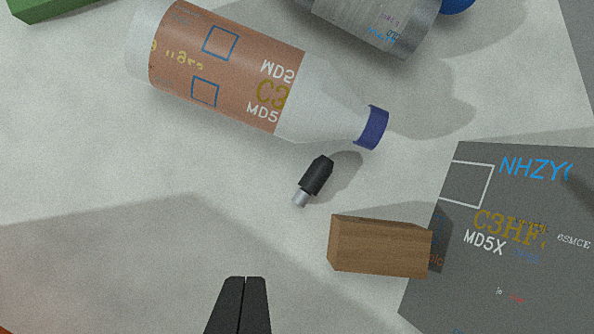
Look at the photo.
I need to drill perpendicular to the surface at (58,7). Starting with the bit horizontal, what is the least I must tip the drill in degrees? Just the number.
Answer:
0
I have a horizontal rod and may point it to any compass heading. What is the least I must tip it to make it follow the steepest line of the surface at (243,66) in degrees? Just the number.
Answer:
2
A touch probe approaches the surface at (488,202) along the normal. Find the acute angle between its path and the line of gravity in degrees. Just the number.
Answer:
75
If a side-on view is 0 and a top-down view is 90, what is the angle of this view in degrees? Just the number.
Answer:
85
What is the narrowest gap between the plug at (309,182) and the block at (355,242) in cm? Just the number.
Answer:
2.0
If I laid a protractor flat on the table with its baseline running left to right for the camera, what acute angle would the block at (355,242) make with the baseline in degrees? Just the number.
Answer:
7
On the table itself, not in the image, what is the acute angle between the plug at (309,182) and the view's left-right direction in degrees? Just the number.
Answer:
56
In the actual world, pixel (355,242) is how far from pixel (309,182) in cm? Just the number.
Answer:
5.4
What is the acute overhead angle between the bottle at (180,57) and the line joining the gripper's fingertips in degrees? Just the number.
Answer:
21
